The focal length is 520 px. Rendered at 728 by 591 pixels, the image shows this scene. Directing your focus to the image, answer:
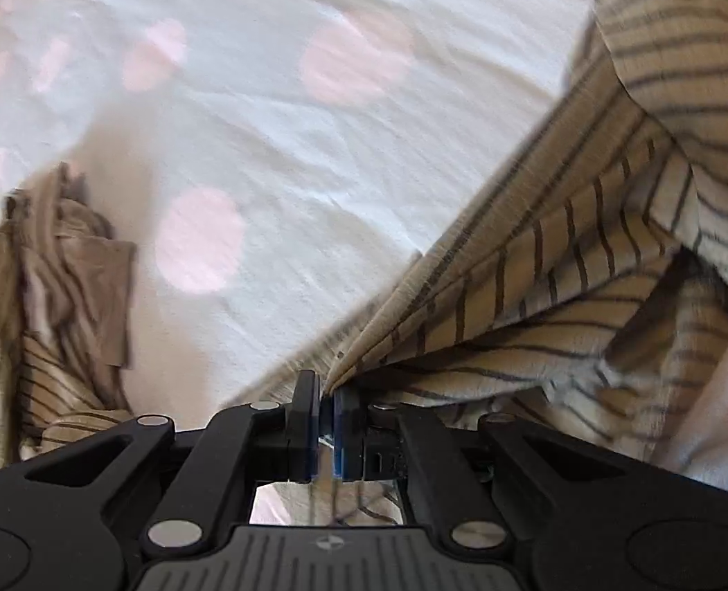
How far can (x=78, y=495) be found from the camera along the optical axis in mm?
64

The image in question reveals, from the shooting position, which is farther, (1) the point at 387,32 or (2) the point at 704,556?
(1) the point at 387,32

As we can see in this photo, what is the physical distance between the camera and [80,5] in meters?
0.45

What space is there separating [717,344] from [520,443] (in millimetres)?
158

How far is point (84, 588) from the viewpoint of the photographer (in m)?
0.05

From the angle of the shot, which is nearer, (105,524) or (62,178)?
(105,524)

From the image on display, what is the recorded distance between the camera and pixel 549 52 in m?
0.23

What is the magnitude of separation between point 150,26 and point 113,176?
0.465 feet

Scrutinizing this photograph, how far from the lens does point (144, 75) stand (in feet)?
1.21

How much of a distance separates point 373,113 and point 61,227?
0.832ft

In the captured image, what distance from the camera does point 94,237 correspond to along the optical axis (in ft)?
1.11

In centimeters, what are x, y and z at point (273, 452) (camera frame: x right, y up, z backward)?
(-1.8, -3.1, -9.8)

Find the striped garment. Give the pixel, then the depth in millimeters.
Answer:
(636, 241), 180 millimeters

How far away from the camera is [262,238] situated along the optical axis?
29.3 centimetres

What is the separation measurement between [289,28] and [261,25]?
0.03 metres

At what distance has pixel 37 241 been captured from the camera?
14.08 inches

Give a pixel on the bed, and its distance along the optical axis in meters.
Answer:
[257, 5], 0.322 meters

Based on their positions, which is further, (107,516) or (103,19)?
(103,19)

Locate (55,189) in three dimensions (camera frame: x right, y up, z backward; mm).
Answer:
(-250, 83, -362)
